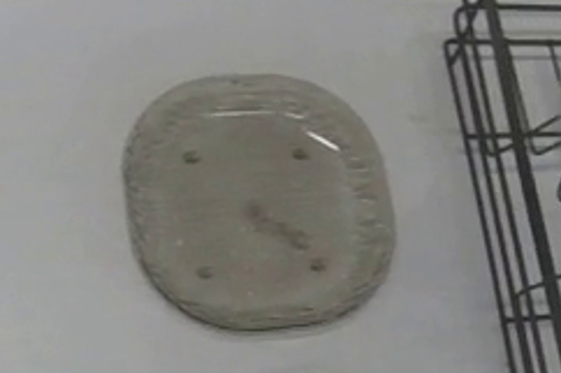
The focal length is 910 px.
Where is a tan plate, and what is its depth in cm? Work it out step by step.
Pixel: (258, 191)
Endpoints: (131, 216), (386, 186)
Apparent size = sqrt((386 - 131)^2 + (216 - 186)^2) = 257 px
True size ≈ 14.7 cm
Depth = focal length * true size / apparent size = 910 * 14.7 / 257 = 52.1 cm
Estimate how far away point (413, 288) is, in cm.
51.2
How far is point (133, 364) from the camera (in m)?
0.461
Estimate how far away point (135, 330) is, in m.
0.467
